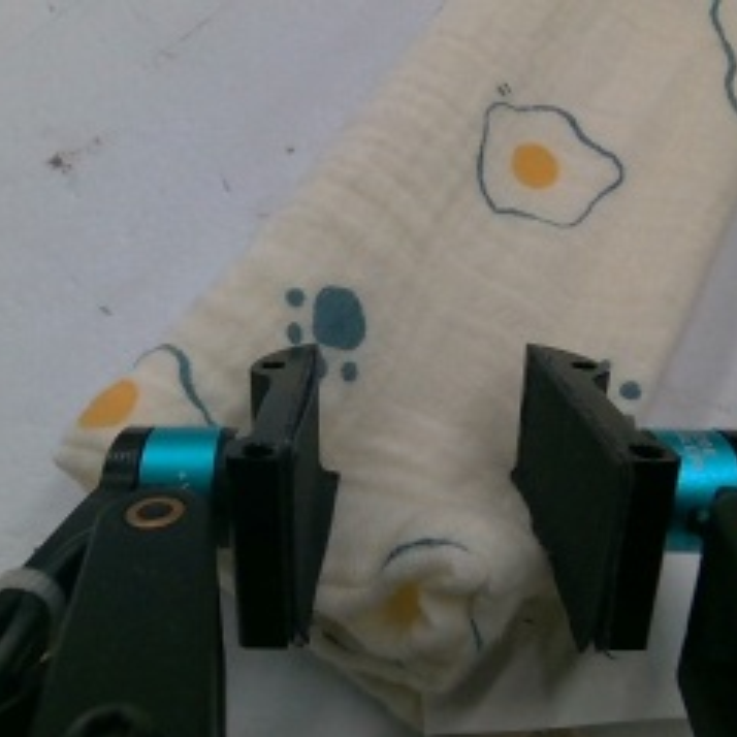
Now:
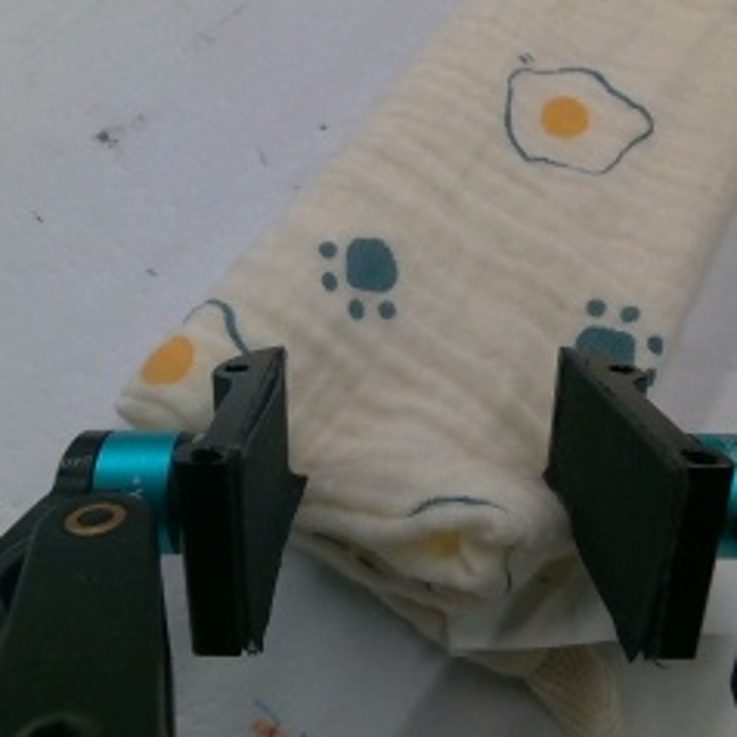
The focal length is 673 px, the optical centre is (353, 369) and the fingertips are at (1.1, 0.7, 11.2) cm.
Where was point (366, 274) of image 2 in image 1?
[334, 328]
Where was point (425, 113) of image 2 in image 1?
[401, 141]
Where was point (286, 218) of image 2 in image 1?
[251, 255]
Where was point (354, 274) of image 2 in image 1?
[321, 327]
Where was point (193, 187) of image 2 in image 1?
[151, 216]
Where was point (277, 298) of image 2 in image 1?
[237, 349]
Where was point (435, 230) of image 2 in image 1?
[404, 283]
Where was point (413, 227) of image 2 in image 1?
[383, 278]
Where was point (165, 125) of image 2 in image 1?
[123, 148]
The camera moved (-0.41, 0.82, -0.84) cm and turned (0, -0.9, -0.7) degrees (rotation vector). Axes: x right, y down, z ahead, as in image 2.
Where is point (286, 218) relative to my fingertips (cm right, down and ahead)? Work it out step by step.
In image 1: (251, 255)
Lens distortion: small
Corrected for the turn = (251, 255) rotated by (0, 0.9, 0.7) degrees = (263, 254)
Parallax in y = 254 - 218 = 36 px
Pixels from centre = 254 - 369 = -115 px
Depth = (focal length × move down - pixels from centre × move ahead) / parallax = (673 × 0.82 - (-115) × (-0.84)) / 36 = (551.86 - 96.6) / 36 = 455.26 / 36 = 12.6 cm
Right of the camera = (x - centre x) × depth / focal length = (286 - 353) × 12.6 / 673 = -1.3 cm
Down from the camera = (y - centre y) × depth / focal length = (218 - 369) × 12.6 / 673 = -2.8 cm
Offset = (right, down, depth) - fingertips = (-1.3, -2.8, 12.6) - (1.1, 0.7, 11.2) = (-2.4, -3.5, 1.4) cm
Would the fingertips close on that exact spot? no
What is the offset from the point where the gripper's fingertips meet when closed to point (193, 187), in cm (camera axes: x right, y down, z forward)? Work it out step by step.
In image 1: (151, 216)
Lens distortion: small
Corrected for the turn = (151, 216) rotated by (0, 0.9, 0.7) degrees = (164, 214)
Parallax in x = 164 - 193 = -29 px
Pixels from centre = 164 - 353 = -189 px
Depth = (focal length × move right - pixels from centre × move ahead) / parallax = (673 × (-0.41) - (-189) × (-0.84)) / (-29) = (-275.93 - 158.76) / (-29) = -434.69 / (-29) = 15.0 cm
Right of the camera = (x - centre x) × depth / focal length = (193 - 353) × 15.0 / 673 = -3.6 cm
Down from the camera = (y - centre y) × depth / focal length = (187 - 369) × 15.0 / 673 = -4.1 cm
Offset = (right, down, depth) - fingertips = (-3.6, -4.1, 15.0) - (1.1, 0.7, 11.2) = (-4.7, -4.8, 3.8) cm
Would the fingertips close on that exact spot? no
